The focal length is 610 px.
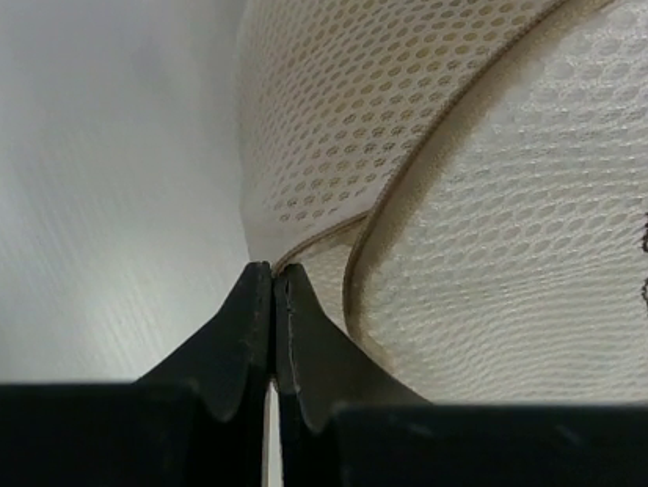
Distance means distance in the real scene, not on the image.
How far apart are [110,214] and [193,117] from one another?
6.1 centimetres

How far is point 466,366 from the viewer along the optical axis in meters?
0.159

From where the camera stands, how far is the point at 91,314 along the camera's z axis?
288 mm

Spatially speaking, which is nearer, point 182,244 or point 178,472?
point 178,472

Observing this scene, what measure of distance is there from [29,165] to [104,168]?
3.3 cm

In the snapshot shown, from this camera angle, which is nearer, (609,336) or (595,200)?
(595,200)

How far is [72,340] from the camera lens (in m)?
0.287

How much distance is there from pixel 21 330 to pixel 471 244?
9.07 inches

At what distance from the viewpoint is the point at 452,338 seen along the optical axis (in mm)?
149

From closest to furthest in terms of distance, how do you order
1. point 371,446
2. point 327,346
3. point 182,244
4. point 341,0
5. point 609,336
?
point 371,446 < point 327,346 < point 341,0 < point 609,336 < point 182,244

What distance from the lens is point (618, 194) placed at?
5.11 inches

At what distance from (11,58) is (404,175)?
0.702ft

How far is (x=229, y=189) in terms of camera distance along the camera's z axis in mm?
301

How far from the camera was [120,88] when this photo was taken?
27.2 cm

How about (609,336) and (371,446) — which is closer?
(371,446)

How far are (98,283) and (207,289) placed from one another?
0.054 meters

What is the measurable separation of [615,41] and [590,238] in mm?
47

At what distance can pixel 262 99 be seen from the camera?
5.99 inches

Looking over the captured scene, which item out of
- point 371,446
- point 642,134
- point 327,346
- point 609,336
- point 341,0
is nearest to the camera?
point 371,446

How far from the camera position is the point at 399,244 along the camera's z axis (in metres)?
0.123

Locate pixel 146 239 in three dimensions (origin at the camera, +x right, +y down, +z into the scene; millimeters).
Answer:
(-86, -2, 291)

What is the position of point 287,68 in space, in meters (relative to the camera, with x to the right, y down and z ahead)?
(-0.009, -0.043, 0.147)

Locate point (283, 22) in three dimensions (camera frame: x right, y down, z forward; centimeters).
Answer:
(-1.0, -5.5, 15.0)
